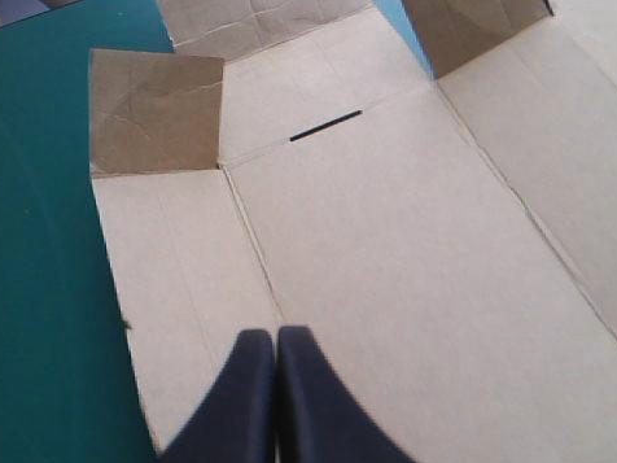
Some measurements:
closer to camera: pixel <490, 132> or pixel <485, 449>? pixel <485, 449>
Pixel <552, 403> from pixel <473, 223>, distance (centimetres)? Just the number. 11.8
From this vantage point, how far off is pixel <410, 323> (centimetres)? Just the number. 40.1
